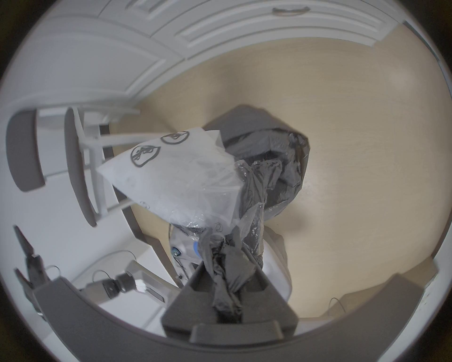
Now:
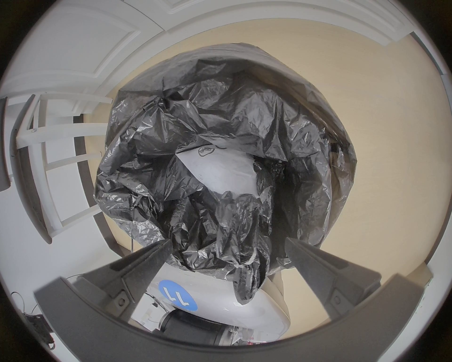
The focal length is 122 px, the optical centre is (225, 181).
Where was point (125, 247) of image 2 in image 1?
[152, 236]
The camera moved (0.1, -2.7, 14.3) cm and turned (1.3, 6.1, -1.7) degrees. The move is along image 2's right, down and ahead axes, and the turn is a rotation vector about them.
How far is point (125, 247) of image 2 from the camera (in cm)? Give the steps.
Match in image 1: (152, 236)
Lens distortion: too large to triangulate
Depth by eye ~ 74.2 cm
